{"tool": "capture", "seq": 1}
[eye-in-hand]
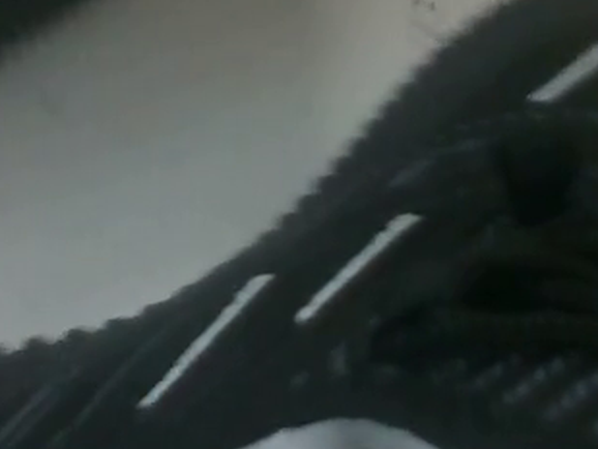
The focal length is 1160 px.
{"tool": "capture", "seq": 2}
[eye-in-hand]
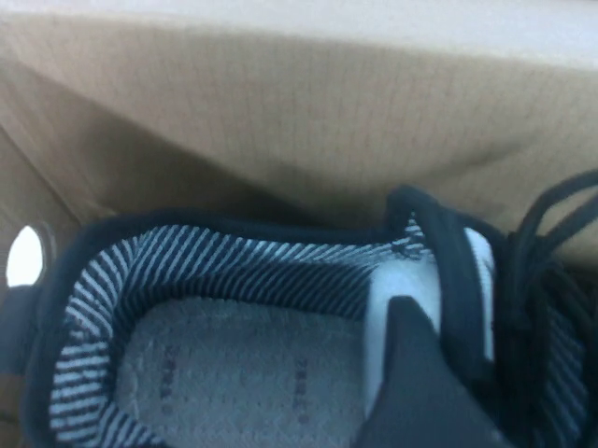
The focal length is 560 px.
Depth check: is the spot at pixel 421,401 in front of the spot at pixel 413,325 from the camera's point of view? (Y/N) Y.
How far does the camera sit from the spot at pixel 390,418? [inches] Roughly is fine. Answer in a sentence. The distance from the camera to the spot at pixel 390,418 comes out to 3in.
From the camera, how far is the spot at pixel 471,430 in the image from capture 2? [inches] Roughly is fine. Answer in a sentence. The camera is separated from the spot at pixel 471,430 in the image from capture 2 by 3in.
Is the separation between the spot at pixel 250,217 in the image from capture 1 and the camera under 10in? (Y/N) N.
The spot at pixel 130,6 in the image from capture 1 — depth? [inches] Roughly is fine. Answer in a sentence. The distance from the camera to the spot at pixel 130,6 in the image from capture 1 comes out to 16in.
